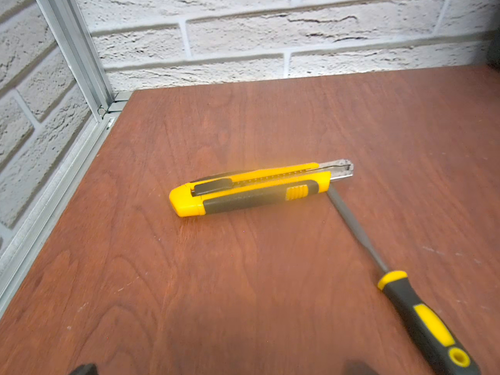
Would you say the yellow-and-black screwdriver or the yellow-and-black knife at pixel [237, 189] is farther from the camera?

The yellow-and-black knife

Could you tell me how long the yellow-and-black knife at pixel [237, 189] is in the real world?

About 6.2 in

Can you estimate how wide the yellow-and-black knife at pixel [237, 189] actually is?

About 1.2 in

